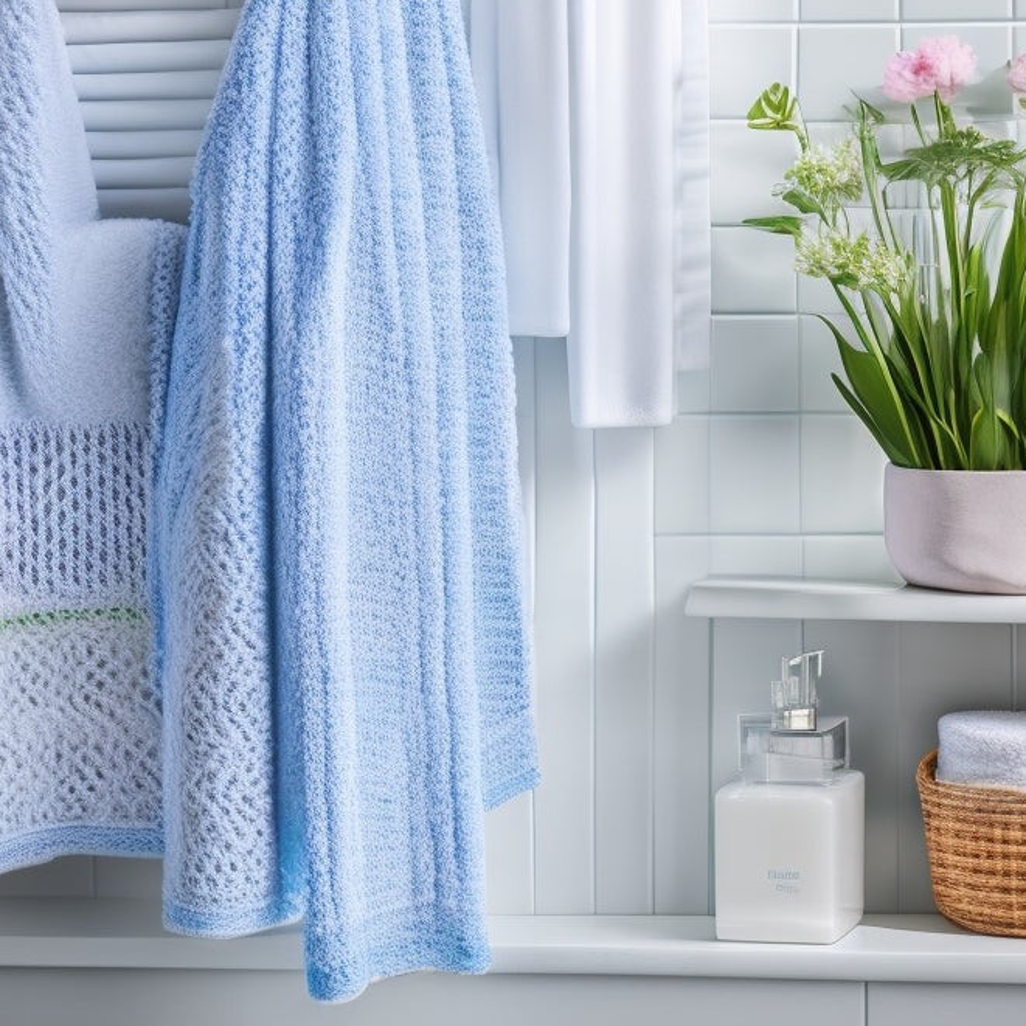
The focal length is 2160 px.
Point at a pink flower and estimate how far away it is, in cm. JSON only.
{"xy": [928, 70], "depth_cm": 131.5}
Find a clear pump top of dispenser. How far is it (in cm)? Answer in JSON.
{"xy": [793, 730], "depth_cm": 136.6}
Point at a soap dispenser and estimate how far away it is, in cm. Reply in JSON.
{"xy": [790, 821], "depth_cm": 134.9}
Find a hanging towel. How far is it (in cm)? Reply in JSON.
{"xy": [340, 460], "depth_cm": 125.4}
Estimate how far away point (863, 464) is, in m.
1.44
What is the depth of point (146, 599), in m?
1.35
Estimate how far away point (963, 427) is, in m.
1.35
